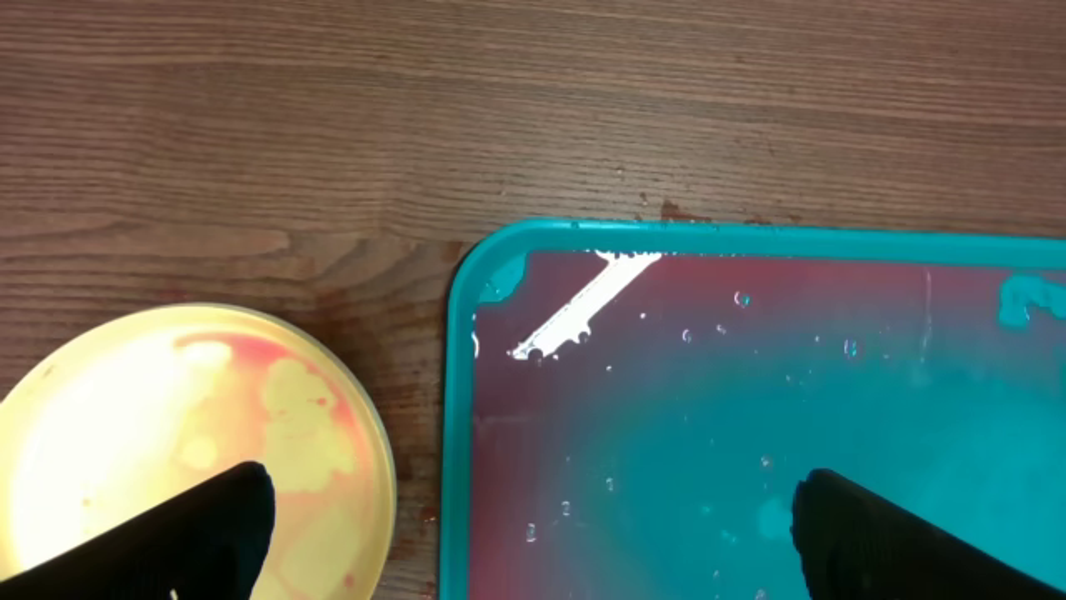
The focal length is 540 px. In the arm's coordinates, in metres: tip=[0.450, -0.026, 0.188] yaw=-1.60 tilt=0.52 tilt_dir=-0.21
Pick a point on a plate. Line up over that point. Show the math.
Plate: pixel (184, 442)
Where the gripper would land: (497, 383)
Offset right in the image ≈ -0.156 m
Offset up in the image ≈ -0.031 m
Image right, in the arm's axes = (cos(yaw), sin(yaw)) = (cos(-1.60), sin(-1.60)) = (-0.029, -1.000)
Image up, in the arm's axes = (-sin(yaw), cos(yaw)) = (1.000, -0.029)
Move = offset right * image right + offset up * image up = -0.156 * (-0.029, -1.000) + (-0.031) * (1.000, -0.029) = (-0.026, 0.157) m
New position = tip + move = (0.450, -0.026) + (-0.026, 0.157) = (0.424, 0.131) m
Distance to move = sqrt((-0.026)^2 + 0.157^2) = 0.159 m
Lined up before the move (within 0.02 m)? 0.159 >= 0.02, so no
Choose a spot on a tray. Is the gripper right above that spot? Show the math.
Tray: pixel (752, 415)
Where the gripper would land: (497, 383)
Offset right in the image ≈ 0.142 m
Offset up in the image ≈ -0.018 m
Image right, in the arm's axes = (cos(yaw), sin(yaw)) = (cos(-1.60), sin(-1.60)) = (-0.029, -1.000)
Image up, in the arm's axes = (-sin(yaw), cos(yaw)) = (1.000, -0.029)
Move = offset right * image right + offset up * image up = 0.142 * (-0.029, -1.000) + (-0.018) * (1.000, -0.029) = (-0.022, -0.141) m
New position = tip + move = (0.450, -0.026) + (-0.022, -0.141) = (0.428, -0.167) m
Distance to move = sqrt((-0.022)^2 + (-0.141)^2) = 0.143 m
Lined up (within 0.02 m)? 0.143 >= 0.02, so no
